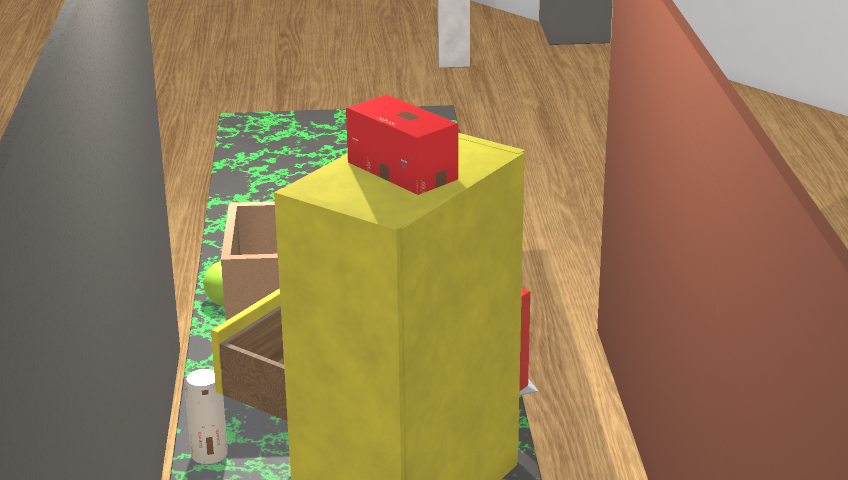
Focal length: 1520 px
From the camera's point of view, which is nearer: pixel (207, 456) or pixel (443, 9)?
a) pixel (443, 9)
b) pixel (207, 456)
b
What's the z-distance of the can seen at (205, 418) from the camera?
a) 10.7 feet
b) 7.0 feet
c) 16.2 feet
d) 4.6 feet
b
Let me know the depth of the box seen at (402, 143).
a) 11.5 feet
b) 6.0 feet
b
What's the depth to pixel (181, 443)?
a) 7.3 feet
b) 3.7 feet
a
